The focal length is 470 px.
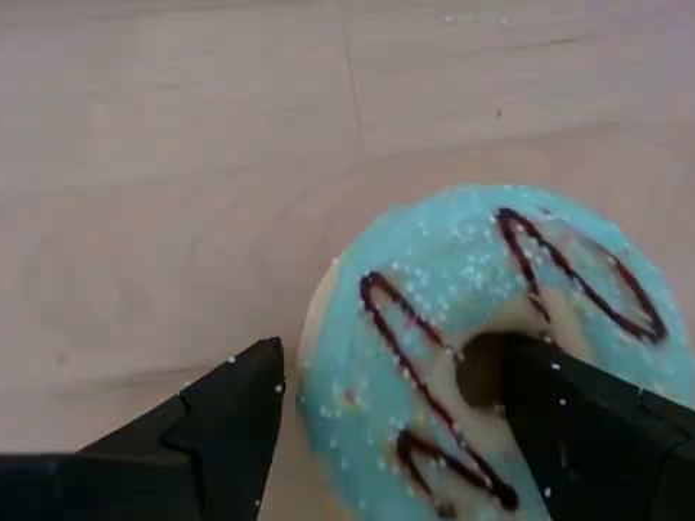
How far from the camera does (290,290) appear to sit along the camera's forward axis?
0.418 ft

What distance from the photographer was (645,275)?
10.7 cm

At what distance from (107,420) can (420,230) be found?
9.2 centimetres

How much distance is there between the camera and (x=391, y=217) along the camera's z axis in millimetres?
107

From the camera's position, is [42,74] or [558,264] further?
[42,74]

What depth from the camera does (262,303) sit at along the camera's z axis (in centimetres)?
12.6

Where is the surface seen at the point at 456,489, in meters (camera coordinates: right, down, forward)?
(0.022, 0.047, 0.095)

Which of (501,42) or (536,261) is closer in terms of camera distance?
(536,261)

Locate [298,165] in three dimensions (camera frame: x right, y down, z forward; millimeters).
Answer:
(-14, -27, 133)

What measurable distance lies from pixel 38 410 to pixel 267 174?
0.086m

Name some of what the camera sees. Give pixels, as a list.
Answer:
- mint ring (371, 361)

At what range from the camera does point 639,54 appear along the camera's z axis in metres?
0.146

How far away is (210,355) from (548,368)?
82 mm

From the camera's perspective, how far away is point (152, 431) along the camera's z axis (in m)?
0.063

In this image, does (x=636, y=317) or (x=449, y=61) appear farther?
(x=449, y=61)

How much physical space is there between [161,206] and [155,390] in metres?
0.049

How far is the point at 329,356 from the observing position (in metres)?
0.099

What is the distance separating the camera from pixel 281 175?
133 mm
